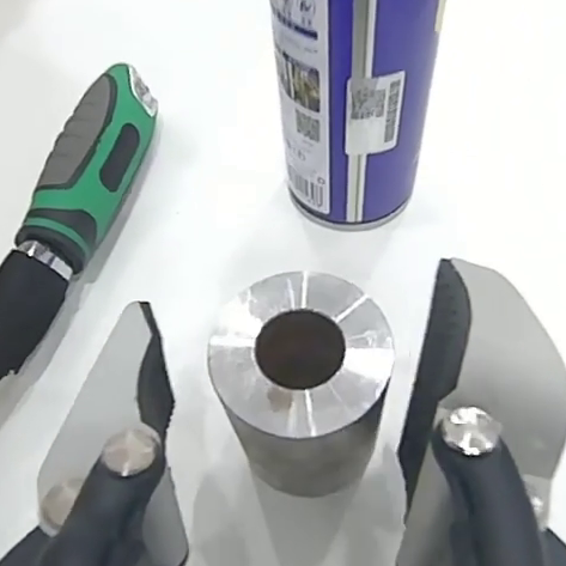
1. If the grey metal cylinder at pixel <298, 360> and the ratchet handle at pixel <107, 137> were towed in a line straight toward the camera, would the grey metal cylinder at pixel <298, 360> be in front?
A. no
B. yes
B
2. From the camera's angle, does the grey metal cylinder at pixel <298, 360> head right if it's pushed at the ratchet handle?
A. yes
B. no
B
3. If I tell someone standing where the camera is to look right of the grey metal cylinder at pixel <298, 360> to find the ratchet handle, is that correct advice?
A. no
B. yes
A
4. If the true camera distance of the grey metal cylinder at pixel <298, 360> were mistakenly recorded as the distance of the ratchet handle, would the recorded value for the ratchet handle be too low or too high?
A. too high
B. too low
B
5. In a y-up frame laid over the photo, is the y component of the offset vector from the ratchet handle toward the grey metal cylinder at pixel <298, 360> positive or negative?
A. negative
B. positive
A
